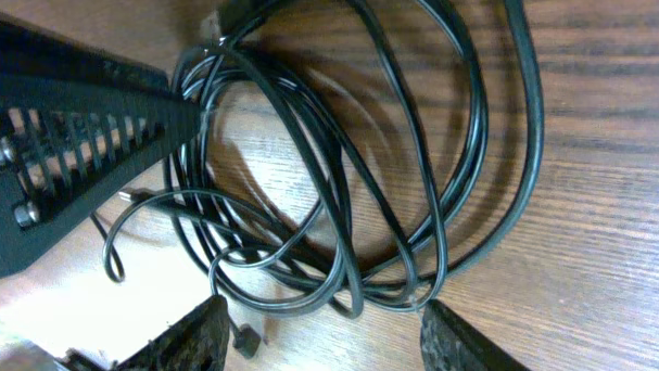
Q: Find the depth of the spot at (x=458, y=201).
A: Roughly 4.6 in
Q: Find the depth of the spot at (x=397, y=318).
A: Roughly 6.2 in
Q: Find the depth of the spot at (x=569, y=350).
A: Roughly 4.8 in
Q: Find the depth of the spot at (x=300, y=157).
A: Roughly 5.8 in
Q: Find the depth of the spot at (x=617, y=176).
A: Roughly 3.8 in
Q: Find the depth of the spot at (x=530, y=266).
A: Roughly 4.7 in
